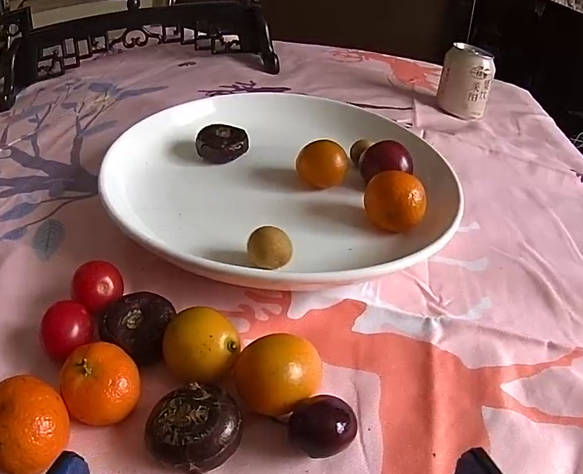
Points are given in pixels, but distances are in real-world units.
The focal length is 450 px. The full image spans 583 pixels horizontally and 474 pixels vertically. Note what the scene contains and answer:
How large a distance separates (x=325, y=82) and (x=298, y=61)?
4.26 inches

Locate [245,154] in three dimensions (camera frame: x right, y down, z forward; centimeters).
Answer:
(-3.7, -6.9, 36.5)

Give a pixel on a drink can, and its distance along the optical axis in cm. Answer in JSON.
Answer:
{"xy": [467, 79], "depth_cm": 48.9}

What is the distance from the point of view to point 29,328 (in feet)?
0.711

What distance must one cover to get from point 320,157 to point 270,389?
19.0cm

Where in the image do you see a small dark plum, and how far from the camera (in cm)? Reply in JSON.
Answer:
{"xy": [322, 425], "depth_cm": 16.4}

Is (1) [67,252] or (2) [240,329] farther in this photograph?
(1) [67,252]

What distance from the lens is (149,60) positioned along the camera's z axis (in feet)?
2.049

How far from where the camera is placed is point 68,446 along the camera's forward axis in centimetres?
16.6

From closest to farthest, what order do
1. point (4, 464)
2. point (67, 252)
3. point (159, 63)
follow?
point (4, 464) < point (67, 252) < point (159, 63)

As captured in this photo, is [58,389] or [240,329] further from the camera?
[240,329]

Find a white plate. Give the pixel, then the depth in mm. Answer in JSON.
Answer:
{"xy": [166, 217], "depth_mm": 290}

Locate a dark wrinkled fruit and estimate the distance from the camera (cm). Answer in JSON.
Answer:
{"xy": [221, 143], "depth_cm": 34.1}

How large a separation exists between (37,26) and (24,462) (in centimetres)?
159.3

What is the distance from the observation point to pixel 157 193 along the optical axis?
0.312 metres

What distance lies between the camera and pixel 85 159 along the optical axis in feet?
1.203

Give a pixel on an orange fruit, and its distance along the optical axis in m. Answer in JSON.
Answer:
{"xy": [322, 162], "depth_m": 0.318}

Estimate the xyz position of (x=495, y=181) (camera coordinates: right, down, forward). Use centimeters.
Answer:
(18.9, -5.9, 38.5)

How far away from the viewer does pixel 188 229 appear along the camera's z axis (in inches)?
11.14

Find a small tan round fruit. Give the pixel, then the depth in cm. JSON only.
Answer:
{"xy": [269, 247], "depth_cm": 24.5}

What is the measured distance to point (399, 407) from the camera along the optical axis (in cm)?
19.6

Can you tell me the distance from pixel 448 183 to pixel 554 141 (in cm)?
30.1

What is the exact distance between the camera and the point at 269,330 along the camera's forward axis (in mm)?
228
